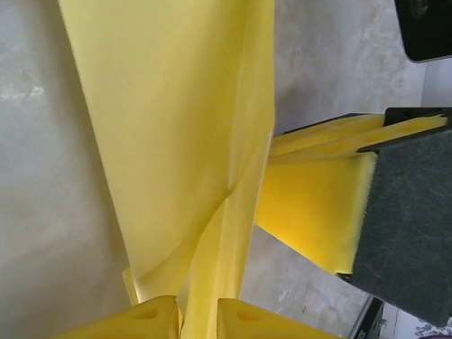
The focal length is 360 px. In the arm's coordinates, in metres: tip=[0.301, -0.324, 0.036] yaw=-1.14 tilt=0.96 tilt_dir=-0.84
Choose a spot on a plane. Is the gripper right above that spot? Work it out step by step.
Plane: at (174, 101)
Where the gripper would land: (150, 295)
Gap right in the picture ~ 0.009 m
Gap up in the picture ~ 0.055 m
Picture right, in the arm's axes = (cos(yaw), sin(yaw)) = (cos(-1.14), sin(-1.14)) = (0.418, -0.909)
Picture up, in the arm's axes = (-sin(yaw), cos(yaw)) = (0.909, 0.418)
Move = gap right * picture right + gap up * picture up = 0.009 * (0.418, -0.909) + 0.055 * (0.909, 0.418) = (0.054, 0.015) m
Target = tip + move = (0.301, -0.324) + (0.054, 0.015) = (0.355, -0.309) m
Length of the move = sqrt(0.054**2 + 0.015**2) = 0.056 m
Lined up (within 0.02 m)? 0.056 >= 0.02, so no
